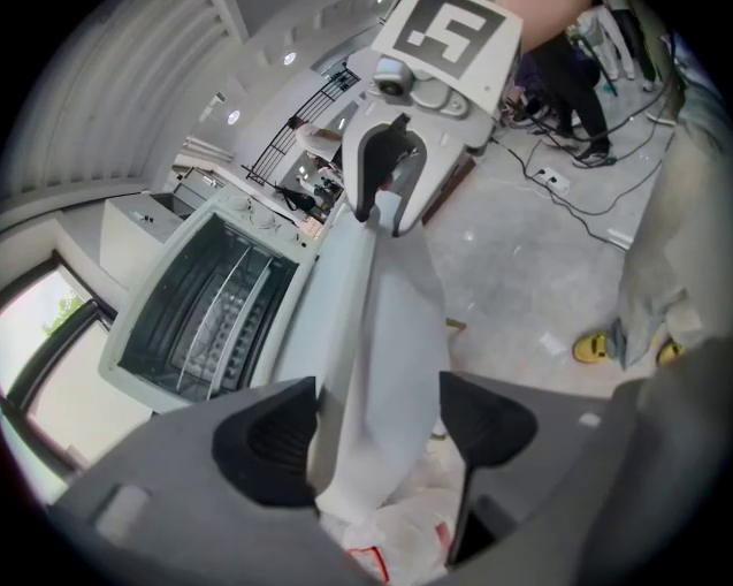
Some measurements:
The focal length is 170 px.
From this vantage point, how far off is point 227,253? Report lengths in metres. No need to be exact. 0.36 metres
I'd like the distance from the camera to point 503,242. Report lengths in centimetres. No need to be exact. 74 centimetres
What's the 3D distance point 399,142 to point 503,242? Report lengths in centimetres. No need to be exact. 93 centimetres
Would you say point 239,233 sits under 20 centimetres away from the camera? no
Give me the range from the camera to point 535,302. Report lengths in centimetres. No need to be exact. 51 centimetres
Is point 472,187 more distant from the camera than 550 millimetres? yes
